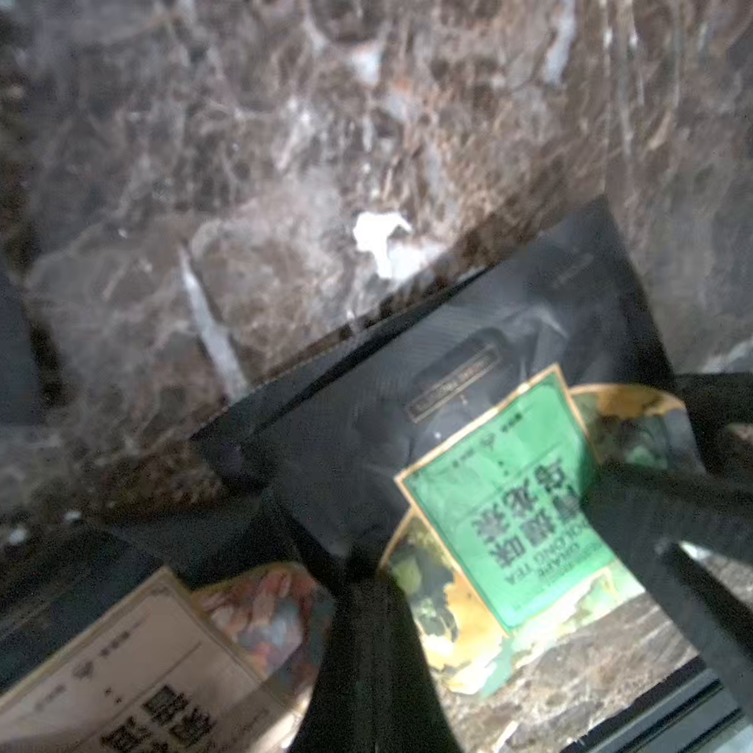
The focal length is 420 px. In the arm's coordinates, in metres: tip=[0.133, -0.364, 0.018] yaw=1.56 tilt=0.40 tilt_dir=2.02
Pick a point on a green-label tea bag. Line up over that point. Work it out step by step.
Green-label tea bag: at (501, 496)
Where the gripper would land: (375, 590)
Offset right in the image ~ 0.022 m
Offset up in the image ~ 0.028 m
Image right, in the arm's axes = (cos(yaw), sin(yaw)) = (cos(1.56), sin(1.56)) = (0.011, 1.000)
Image up, in the arm's axes = (-sin(yaw), cos(yaw)) = (-1.000, 0.011)
Move = offset right * image right + offset up * image up = 0.022 * (0.011, 1.000) + 0.028 * (-1.000, 0.011) = (-0.028, 0.022) m
Goal = tip + move = (0.133, -0.364) + (-0.028, 0.022) = (0.105, -0.342) m
Length of the move = sqrt((-0.028)**2 + 0.022**2) = 0.036 m
Lined up to begin with (within 0.02 m)? 0.036 >= 0.02, so no
